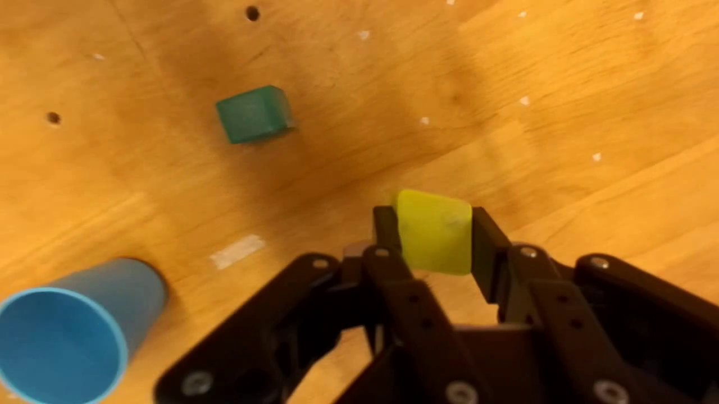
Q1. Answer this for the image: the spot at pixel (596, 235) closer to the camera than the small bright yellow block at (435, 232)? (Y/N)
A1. N

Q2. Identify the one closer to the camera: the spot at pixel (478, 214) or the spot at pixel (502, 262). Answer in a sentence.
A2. It looks like the spot at pixel (502, 262) is nearer.

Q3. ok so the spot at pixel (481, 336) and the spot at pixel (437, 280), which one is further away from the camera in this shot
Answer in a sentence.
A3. That would be the spot at pixel (437, 280).

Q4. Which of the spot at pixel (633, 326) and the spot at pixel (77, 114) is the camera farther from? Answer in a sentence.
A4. That would be the spot at pixel (77, 114).

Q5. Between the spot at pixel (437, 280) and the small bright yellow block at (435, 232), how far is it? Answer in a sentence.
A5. It comes to 6.6in.

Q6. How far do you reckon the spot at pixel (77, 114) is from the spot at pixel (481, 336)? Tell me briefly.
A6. approx 12.5in

